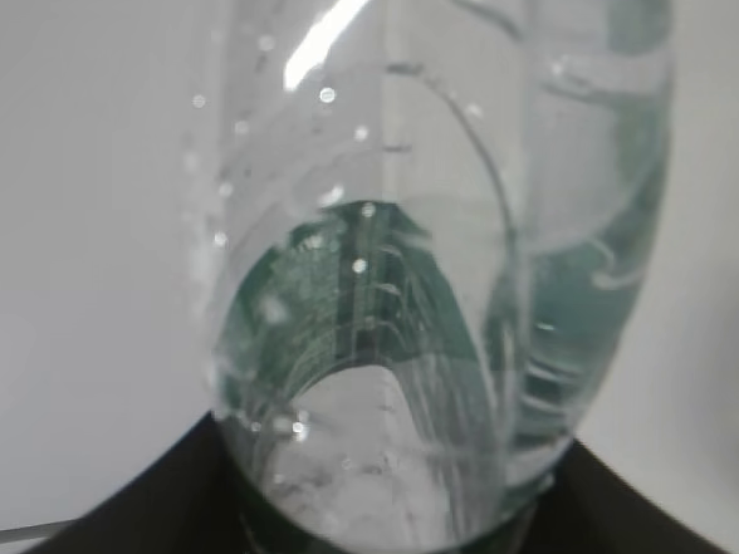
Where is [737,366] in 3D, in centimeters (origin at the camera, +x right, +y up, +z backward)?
(11.5, -2.8, -19.7)

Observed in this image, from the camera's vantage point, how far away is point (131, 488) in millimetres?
83

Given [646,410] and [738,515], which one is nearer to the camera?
[738,515]

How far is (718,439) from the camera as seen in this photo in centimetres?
21.2

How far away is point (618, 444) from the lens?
0.280 meters

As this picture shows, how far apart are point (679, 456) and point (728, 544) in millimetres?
32

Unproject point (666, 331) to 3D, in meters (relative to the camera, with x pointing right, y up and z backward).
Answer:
(0.110, -0.020, -0.231)

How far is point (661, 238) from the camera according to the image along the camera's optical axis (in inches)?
8.91

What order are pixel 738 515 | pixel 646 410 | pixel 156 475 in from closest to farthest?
pixel 156 475 → pixel 738 515 → pixel 646 410

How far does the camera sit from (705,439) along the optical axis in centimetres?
21.9

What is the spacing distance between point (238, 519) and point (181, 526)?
0.088 feet

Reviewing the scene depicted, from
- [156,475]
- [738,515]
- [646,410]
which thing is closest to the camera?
[156,475]

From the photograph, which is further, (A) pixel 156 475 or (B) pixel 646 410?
(B) pixel 646 410

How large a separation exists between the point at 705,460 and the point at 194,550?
0.202 metres

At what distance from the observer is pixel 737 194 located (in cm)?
18.6

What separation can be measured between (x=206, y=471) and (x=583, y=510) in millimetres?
49

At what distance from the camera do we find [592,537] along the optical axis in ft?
0.243

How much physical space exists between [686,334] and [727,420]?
0.100 ft

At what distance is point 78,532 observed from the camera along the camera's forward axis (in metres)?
0.073

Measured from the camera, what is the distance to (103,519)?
2.96 inches

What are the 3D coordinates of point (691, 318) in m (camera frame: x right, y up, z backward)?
(0.111, -0.014, -0.215)
